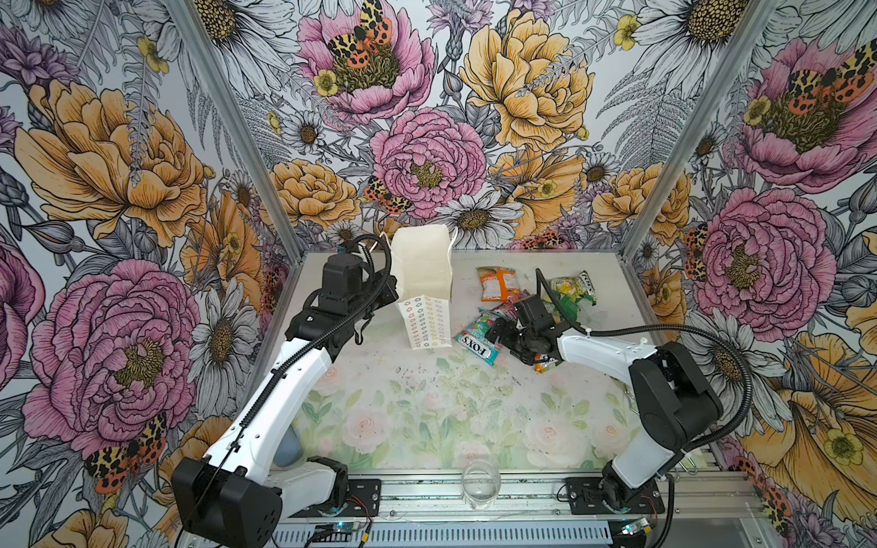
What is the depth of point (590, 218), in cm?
117.8
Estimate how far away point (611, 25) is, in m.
0.77
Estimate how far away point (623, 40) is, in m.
0.79
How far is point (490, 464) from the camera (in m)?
0.80
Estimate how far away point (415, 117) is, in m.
0.92
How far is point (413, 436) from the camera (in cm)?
84.2
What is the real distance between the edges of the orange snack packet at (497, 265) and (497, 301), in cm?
13.1
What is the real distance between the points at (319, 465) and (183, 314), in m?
0.43
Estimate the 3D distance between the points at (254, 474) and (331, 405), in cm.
50.2
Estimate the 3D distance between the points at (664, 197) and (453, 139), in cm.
67.0
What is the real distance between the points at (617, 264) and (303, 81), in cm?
110.8
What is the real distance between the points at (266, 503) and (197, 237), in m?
0.62
